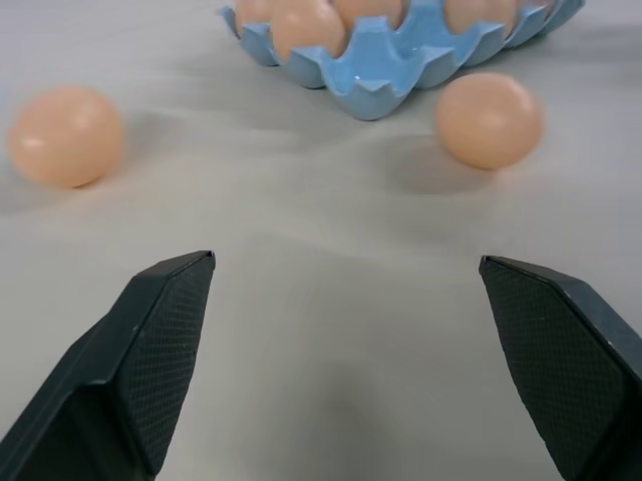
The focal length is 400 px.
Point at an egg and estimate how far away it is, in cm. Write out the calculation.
Position in the image: (302, 22)
Edge pixels: (271, 31), (345, 31)
Size in pixels = 345 - 271 = 74 px
Real size ≈ 4.2 cm
Depth = focal length · real size / size in pixels = 400 · 4.2 / 74 = 22.7 cm
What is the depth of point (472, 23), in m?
0.235
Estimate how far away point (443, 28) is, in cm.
24.3
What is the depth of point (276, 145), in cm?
21.1
